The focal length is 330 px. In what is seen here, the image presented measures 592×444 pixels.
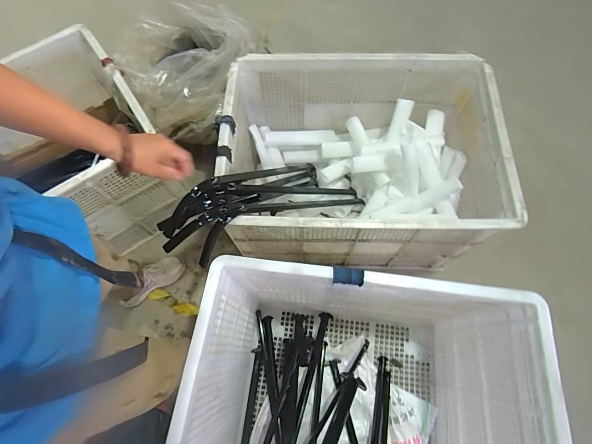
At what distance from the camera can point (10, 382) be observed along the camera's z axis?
0.33 metres

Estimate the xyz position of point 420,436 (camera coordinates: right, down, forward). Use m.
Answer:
(0.383, 0.661, 1.025)

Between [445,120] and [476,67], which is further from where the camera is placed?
[445,120]

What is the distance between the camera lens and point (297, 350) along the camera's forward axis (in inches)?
44.81

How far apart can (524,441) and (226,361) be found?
672 mm

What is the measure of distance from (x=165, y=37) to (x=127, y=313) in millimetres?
1065

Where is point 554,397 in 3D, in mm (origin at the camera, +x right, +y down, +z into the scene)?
(466, 317, 601)

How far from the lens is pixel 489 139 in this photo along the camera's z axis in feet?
3.40

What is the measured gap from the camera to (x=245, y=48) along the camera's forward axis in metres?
1.20

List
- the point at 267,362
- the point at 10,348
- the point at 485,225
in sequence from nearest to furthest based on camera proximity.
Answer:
the point at 10,348 → the point at 485,225 → the point at 267,362

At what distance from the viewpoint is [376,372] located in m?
1.12

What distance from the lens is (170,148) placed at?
1.744ft

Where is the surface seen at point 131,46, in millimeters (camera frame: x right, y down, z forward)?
(-629, -673, 1274)

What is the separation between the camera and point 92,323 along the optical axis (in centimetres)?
44.2

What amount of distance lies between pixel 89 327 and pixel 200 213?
444mm

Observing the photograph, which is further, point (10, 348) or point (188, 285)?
point (188, 285)

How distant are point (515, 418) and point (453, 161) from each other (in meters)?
0.81

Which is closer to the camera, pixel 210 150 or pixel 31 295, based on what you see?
pixel 31 295

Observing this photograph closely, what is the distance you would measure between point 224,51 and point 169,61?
0.19 metres

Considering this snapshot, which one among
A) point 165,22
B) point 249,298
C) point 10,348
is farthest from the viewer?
point 165,22

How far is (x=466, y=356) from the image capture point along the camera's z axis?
918mm

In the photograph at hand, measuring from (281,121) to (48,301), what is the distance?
1.09m

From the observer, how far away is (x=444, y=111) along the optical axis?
129.0 centimetres
